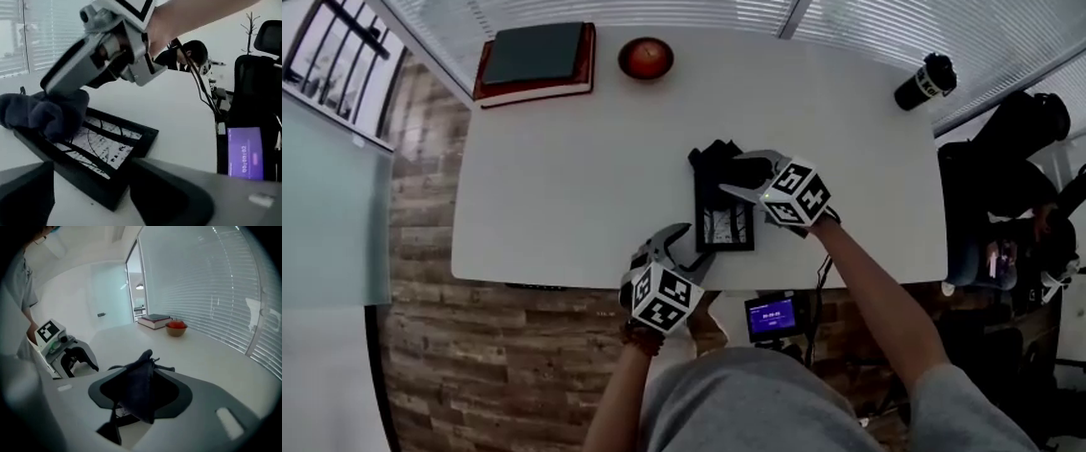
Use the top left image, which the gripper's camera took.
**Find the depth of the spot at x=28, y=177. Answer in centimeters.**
Its depth is about 5.5 cm.

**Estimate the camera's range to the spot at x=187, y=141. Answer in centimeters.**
Roughly 22.2 cm.

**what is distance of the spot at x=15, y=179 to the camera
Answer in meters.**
It's roughly 0.049 m from the lens.

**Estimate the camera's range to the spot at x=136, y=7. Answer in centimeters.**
About 13.7 cm from the camera.

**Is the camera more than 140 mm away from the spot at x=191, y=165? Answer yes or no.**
Yes.

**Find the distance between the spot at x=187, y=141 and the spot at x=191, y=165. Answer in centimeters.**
~5.0 cm

